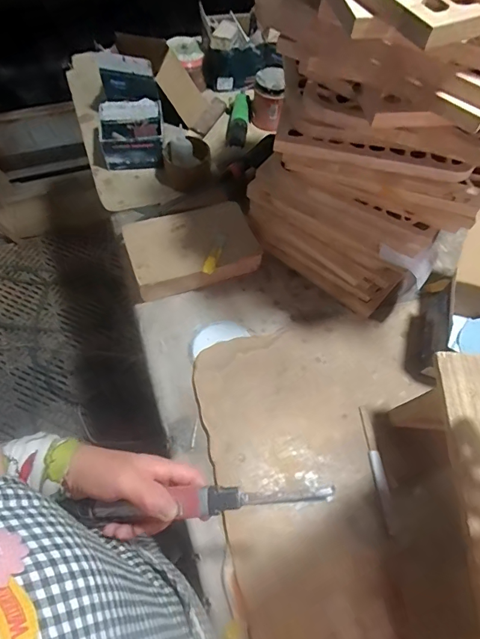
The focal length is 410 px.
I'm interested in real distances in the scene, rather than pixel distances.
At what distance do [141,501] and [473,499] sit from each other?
349 millimetres

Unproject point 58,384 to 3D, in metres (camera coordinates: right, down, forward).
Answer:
(-0.584, 0.209, 1.311)

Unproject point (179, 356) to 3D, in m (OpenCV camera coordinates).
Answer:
(-0.100, 0.062, 0.677)

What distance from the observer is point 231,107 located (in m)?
1.047

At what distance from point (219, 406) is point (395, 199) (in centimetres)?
42.2

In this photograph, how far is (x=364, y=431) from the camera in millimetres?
651

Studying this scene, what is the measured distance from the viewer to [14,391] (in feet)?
4.214

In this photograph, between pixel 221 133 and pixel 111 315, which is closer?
pixel 221 133

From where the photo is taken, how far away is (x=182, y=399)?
0.645 m

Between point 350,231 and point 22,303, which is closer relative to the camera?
point 350,231

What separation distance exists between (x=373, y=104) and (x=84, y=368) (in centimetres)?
112.7

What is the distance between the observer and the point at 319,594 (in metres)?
0.534

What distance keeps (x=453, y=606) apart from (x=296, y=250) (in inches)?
23.63

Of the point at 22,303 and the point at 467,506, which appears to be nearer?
the point at 467,506

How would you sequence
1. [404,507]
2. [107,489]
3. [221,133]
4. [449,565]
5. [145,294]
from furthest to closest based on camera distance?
[221,133] → [145,294] → [404,507] → [449,565] → [107,489]

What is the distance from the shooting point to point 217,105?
103.5cm

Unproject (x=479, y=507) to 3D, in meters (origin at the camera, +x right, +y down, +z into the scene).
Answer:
(0.256, 0.201, 0.432)

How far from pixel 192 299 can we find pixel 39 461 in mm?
419

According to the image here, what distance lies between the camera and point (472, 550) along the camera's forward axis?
1.338 ft

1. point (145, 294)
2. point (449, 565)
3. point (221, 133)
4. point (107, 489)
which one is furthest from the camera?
point (221, 133)

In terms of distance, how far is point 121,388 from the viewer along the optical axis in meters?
1.293

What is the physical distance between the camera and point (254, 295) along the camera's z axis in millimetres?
738

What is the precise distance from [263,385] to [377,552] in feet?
0.941
